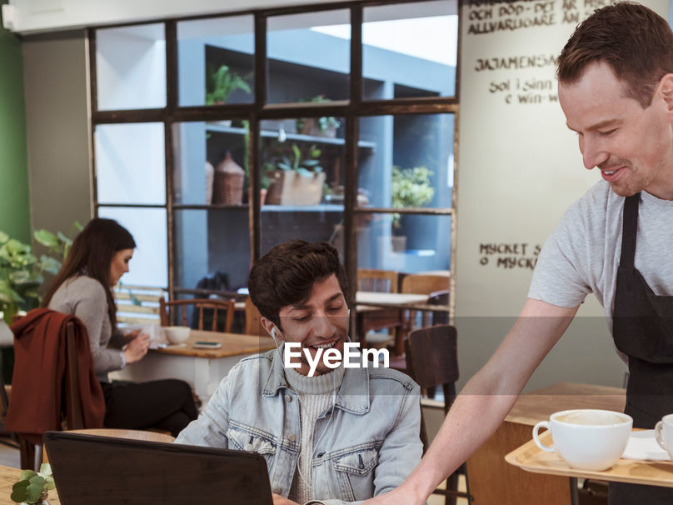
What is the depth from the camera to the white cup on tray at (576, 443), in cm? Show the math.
Opposite edges: (532, 432), (627, 443)
Physical size across the view ≈ 12.4 cm
Size in pixels = √((627 - 532)² + (443 - 432)²) = 96 px
Focal length ≈ 890 px
Distance from the camera = focal length × physical size / size in pixels = 890 × 12.4 / 96 = 115.0 cm
